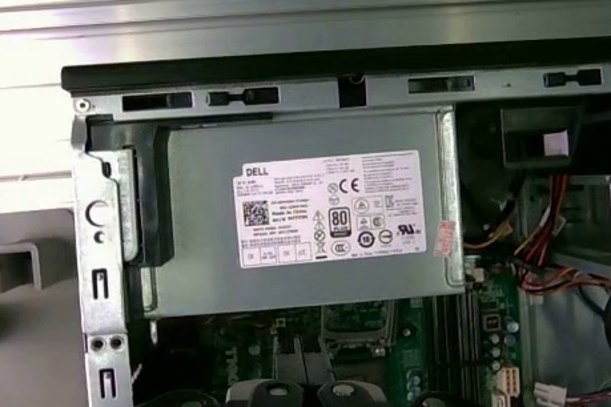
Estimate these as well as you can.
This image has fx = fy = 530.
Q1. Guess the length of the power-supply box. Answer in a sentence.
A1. In the real world, the longest dimension of the power-supply box is about 11.7 cm.

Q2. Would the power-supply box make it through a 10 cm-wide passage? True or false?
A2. true

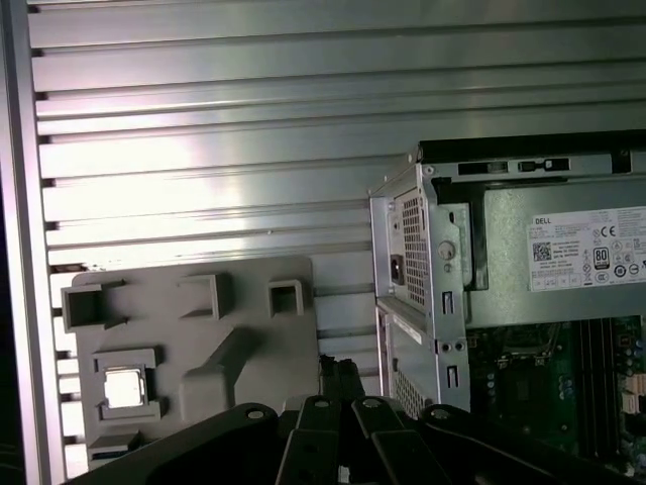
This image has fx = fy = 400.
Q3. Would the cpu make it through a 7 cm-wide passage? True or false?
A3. true

